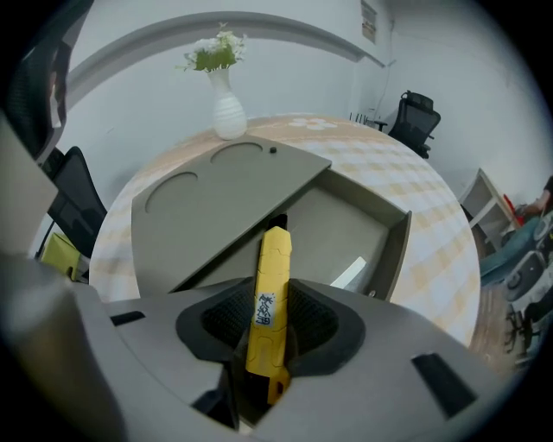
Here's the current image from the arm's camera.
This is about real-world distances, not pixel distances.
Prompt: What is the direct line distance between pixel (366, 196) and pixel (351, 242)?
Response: 5.7 centimeters.

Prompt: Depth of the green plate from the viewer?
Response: Not in frame.

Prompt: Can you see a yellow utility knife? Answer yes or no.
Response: Yes.

